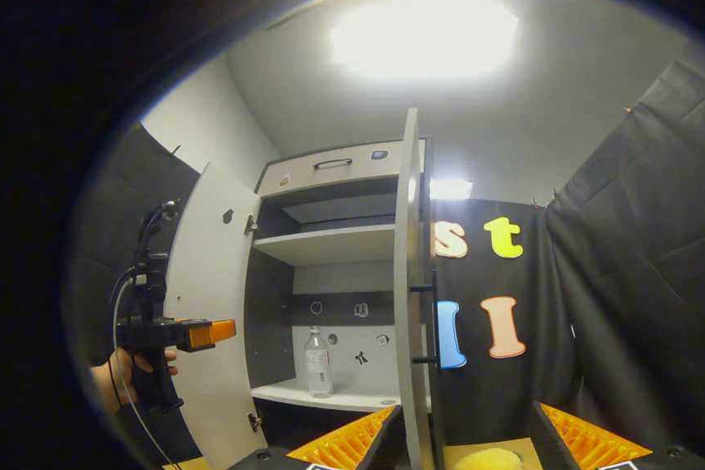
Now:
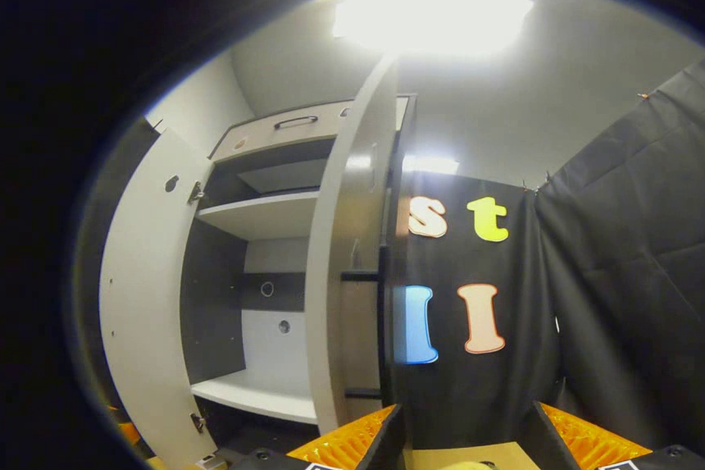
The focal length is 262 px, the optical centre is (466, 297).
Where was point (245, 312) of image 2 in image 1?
[295, 328]
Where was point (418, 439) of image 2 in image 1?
[450, 435]
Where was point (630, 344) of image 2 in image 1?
[635, 341]
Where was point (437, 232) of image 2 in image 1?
[459, 253]
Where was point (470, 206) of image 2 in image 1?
[486, 226]
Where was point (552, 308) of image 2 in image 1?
[567, 314]
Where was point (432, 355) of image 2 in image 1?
[461, 360]
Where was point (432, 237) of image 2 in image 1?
[455, 257]
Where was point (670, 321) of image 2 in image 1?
[666, 317]
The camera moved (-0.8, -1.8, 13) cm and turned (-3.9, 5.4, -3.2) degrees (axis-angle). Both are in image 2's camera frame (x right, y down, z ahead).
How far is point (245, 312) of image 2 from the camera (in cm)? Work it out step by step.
In image 1: (295, 328)
Lens distortion: too large to triangulate
Depth by eye ≈ 56.2 cm
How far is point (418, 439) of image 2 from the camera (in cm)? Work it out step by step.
In image 1: (450, 435)
Lens distortion: too large to triangulate
Depth by eye ≈ 87.9 cm
